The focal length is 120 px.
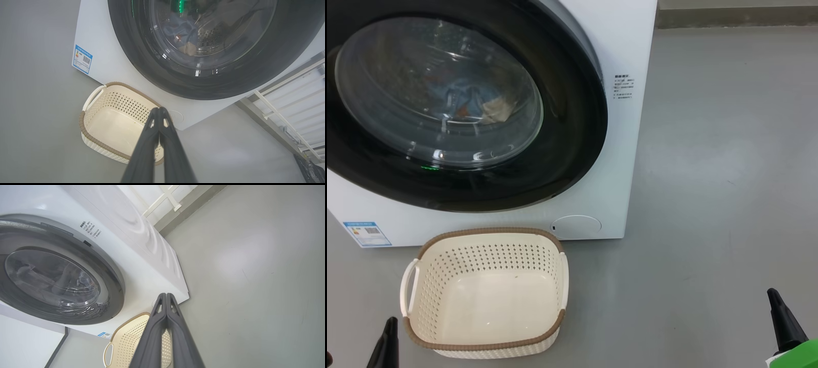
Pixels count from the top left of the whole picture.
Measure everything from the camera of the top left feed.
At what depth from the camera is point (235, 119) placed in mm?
1075

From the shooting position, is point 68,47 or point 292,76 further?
point 292,76

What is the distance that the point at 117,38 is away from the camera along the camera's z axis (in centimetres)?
33.9

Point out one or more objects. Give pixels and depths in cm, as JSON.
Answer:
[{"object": "drum", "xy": [208, 35], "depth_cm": 38.7}]

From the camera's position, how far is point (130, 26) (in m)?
0.308

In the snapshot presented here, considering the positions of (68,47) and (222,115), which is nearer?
(68,47)

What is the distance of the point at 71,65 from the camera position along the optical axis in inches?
18.94

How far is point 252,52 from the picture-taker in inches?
11.49

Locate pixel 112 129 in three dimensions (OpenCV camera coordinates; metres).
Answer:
(-0.182, 0.152, 0.456)

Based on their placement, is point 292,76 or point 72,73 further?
point 292,76

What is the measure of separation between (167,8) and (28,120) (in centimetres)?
51.5

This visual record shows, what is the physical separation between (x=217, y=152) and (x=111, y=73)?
694 mm

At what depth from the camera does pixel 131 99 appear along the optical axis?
18.54 inches

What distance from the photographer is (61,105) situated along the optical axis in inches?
15.77

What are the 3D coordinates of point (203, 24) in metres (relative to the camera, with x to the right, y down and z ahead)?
(0.126, -0.195, 0.372)

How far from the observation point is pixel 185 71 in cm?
37.2

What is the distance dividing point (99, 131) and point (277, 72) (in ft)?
1.805

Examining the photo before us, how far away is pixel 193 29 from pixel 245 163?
2.929ft
